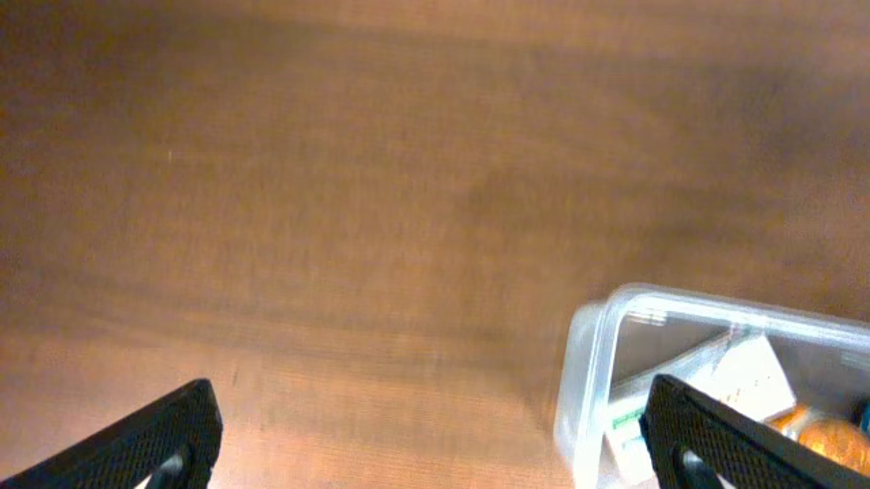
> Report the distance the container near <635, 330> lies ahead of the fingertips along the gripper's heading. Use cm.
Looking down the gripper's axis, the fingertips are behind the container near <635, 330> by 19.7 cm.
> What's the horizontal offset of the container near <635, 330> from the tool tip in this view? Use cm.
Relative to the jaws, the side-to-side position of the container near <635, 330> is 14.9 cm to the right.
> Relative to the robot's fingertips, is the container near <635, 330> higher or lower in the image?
The container near <635, 330> is higher in the image.
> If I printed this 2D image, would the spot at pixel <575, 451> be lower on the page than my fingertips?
Yes.
